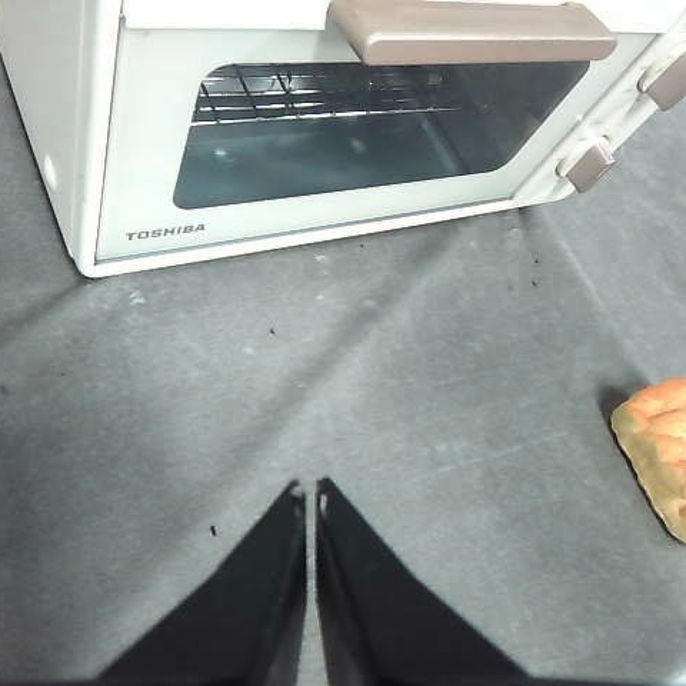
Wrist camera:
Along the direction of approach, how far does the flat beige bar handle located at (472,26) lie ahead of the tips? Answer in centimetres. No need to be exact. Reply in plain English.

Along where the gripper points, the separation between its tips and the flat beige bar handle located at (472,26) is 16 cm.

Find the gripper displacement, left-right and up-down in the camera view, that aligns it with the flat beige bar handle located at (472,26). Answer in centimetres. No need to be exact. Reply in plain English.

Aiming the tool tip at the flat beige bar handle located at (472,26) without moving forward requires 6 cm right and 10 cm up.

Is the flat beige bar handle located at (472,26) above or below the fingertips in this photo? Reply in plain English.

In the photo, the flat beige bar handle located at (472,26) is above the fingertips.

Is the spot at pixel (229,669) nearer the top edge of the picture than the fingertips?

No.

